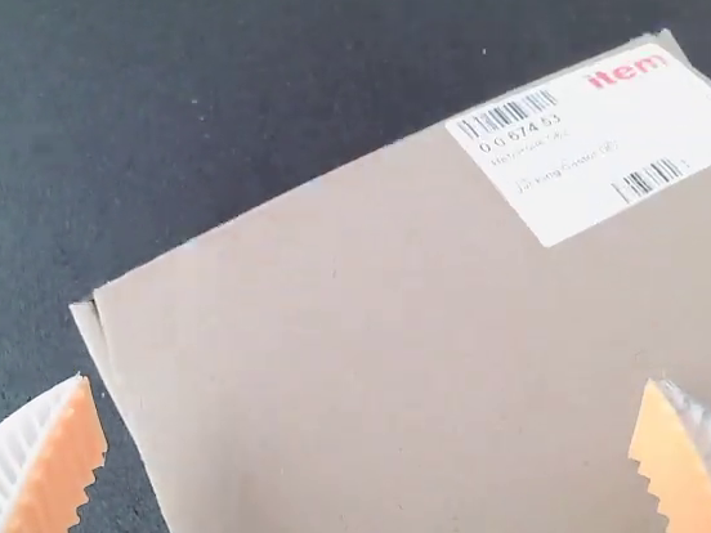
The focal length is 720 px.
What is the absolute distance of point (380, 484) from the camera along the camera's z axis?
5.77 inches

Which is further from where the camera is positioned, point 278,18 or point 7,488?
point 278,18

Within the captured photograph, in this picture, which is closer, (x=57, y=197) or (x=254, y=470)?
(x=254, y=470)

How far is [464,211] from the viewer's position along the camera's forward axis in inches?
6.31

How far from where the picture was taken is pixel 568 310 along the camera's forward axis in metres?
0.155

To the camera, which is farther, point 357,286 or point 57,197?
point 57,197

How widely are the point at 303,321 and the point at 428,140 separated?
0.168 feet

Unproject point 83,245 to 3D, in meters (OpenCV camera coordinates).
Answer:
(-0.101, -0.008, 0.246)

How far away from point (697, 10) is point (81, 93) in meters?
0.276

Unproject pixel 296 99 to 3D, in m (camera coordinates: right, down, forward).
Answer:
(-0.022, -0.062, 0.260)

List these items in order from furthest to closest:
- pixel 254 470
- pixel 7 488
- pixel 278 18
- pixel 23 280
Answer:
pixel 278 18 → pixel 23 280 → pixel 254 470 → pixel 7 488

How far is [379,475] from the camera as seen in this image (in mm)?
147

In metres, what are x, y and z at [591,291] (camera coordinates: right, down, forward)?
(0.054, 0.006, 0.156)

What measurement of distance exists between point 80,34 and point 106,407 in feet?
0.496

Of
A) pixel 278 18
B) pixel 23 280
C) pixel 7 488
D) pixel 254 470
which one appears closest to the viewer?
pixel 7 488

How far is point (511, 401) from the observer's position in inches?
5.93

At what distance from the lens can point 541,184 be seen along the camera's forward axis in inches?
6.39

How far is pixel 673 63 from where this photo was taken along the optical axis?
0.566 feet

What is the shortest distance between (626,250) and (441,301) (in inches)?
1.85

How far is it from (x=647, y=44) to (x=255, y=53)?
0.492 ft

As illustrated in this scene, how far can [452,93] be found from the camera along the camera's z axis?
0.263 meters

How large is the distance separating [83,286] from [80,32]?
0.351 ft

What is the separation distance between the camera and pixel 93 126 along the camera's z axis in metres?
0.254
